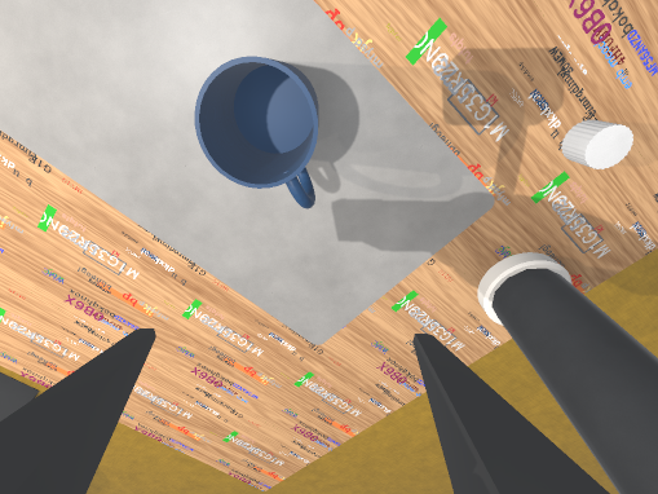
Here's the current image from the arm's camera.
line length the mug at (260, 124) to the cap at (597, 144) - 11.2 inches
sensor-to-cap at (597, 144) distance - 11.7 inches
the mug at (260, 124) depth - 11.9 inches
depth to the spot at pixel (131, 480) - 67.7 inches
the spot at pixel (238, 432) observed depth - 20.4 inches
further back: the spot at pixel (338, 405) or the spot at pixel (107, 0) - the spot at pixel (338, 405)
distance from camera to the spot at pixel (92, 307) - 15.6 inches
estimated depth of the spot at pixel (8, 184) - 12.7 inches
